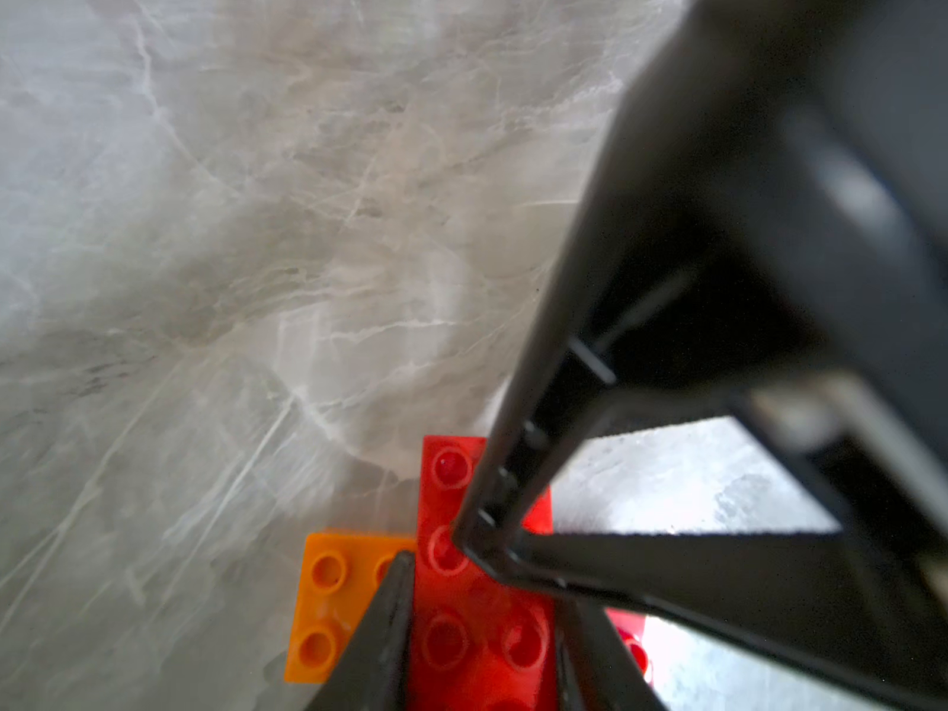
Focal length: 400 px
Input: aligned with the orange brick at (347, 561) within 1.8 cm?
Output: no
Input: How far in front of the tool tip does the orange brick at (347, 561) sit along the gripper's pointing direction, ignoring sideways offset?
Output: 8 mm
